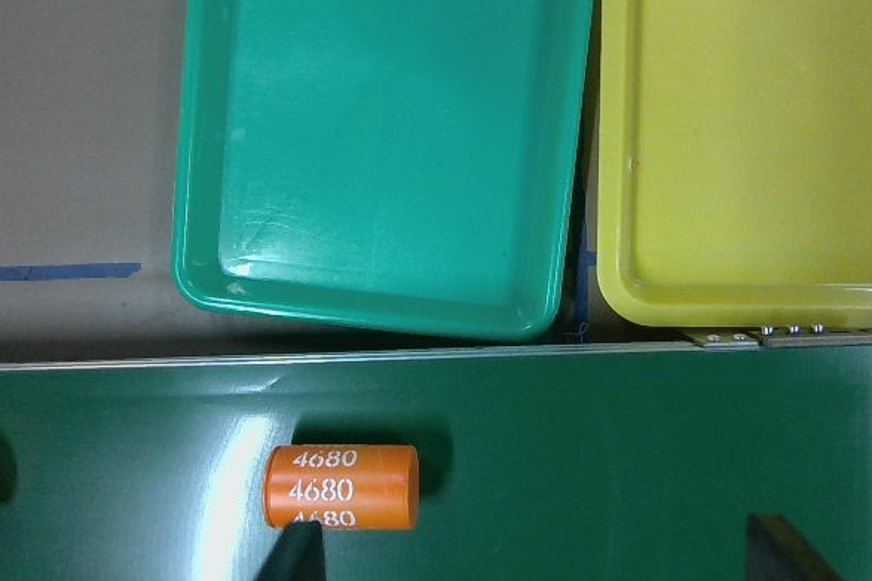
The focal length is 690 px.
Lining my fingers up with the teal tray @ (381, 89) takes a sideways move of 0.077 m to the left.
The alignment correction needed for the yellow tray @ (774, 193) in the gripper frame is 0.180 m to the right and 0.084 m up.
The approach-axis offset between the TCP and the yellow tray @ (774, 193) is 0.302 m.
